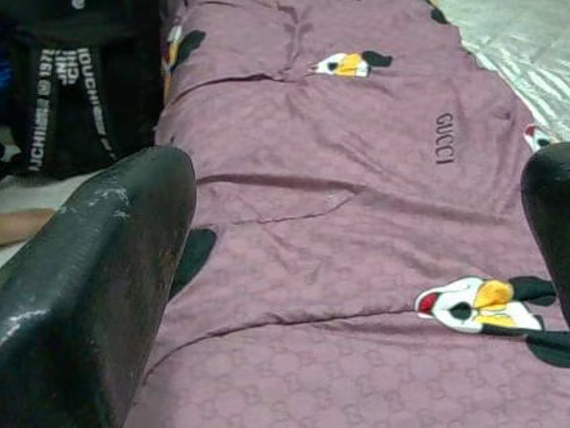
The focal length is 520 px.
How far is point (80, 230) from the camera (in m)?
0.07
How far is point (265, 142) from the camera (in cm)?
65.7
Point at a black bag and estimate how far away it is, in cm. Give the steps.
Position in the image: (80, 115)
Opposite edges: (81, 173), (84, 13)
Size in pixels = sqrt((84 - 81)^2 + (173 - 13)^2) = 160 px
Physical size: about 35.2 cm
Distance = focal length * physical size / size in pixels = 520 * 35.2 / 160 = 114.4 cm
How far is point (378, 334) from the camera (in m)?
0.44
